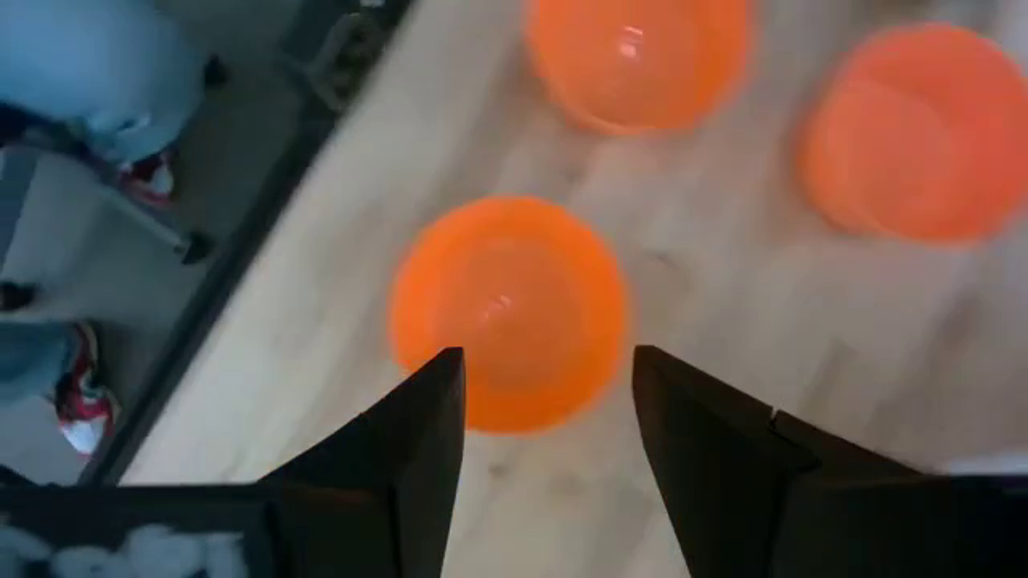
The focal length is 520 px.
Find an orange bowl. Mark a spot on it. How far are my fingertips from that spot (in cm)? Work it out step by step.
Where the fingertips would meet: at (564, 379), depth ~ 10.9 cm
Orange bowl: at (508, 313), depth ~ 30.2 cm
Forward = object depth - fingertip depth = 30.2 - 10.9 = 19.3 cm
Right of the fingertips ~ -1.4 cm
Down from the fingertips ~ -0.5 cm
Straight-line distance = sqrt(forward**2 + right**2 + down**2) = sqrt(19.3**2 + (-1.4)**2 + (-0.5)**2) = 19.4 cm
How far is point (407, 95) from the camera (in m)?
0.309
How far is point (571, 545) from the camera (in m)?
0.296
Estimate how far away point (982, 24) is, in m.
0.318
